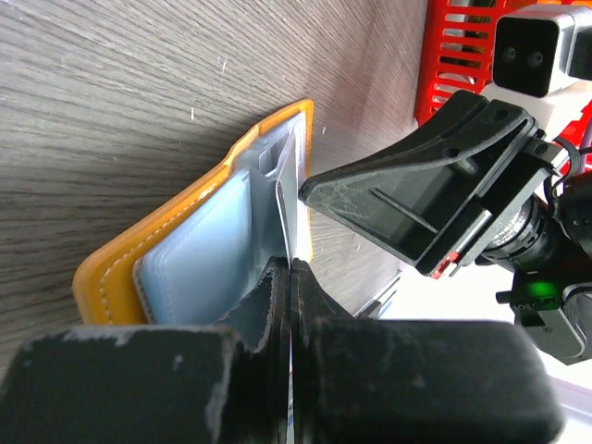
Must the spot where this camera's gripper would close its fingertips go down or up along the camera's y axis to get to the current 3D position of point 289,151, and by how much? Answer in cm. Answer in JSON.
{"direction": "up", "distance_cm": 5.0}

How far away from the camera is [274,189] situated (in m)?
0.141

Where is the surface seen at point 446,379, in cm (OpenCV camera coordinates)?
(1.3, 1.3, 3.1)

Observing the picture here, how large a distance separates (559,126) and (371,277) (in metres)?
0.325

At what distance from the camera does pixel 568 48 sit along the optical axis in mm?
189

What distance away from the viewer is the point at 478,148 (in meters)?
0.183

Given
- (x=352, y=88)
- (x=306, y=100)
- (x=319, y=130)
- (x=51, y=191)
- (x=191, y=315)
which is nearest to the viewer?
(x=51, y=191)

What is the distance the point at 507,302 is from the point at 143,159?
27.9 cm

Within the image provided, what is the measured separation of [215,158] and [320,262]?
0.163m

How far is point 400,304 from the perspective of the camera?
0.774m

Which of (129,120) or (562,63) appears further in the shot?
(562,63)

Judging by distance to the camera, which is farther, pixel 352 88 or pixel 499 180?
pixel 352 88

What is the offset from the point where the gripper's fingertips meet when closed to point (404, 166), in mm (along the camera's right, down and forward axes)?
(59, -48, 37)

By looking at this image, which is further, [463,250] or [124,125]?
[463,250]

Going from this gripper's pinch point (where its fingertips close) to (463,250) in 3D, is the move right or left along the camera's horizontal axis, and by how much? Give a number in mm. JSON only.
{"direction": "right", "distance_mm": 98}

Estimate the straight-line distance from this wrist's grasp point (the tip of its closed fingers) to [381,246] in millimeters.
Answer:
75

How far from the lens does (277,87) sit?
0.544 feet

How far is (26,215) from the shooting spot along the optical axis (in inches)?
3.40

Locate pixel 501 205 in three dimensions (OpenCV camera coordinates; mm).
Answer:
(112, -10, 197)

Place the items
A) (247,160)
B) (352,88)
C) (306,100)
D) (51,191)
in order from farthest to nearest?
(352,88) → (306,100) → (247,160) → (51,191)

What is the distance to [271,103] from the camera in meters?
0.166

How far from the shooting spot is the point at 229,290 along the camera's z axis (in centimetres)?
13.5

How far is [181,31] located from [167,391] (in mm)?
112

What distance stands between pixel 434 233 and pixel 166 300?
15.3 cm

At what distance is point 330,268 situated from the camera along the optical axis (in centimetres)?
31.7

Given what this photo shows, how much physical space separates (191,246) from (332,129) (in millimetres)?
153

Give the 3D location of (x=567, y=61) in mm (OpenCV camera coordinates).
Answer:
(145, -87, 192)
